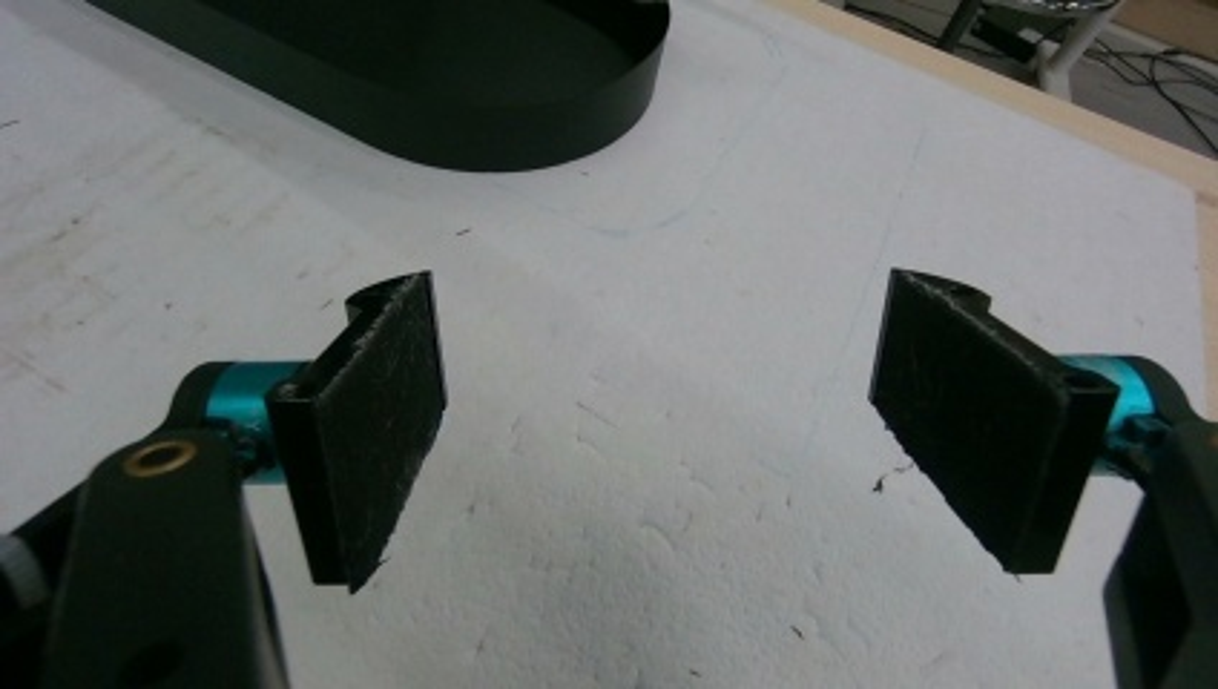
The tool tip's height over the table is 6.7 cm.
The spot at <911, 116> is 0.0 cm above the table.
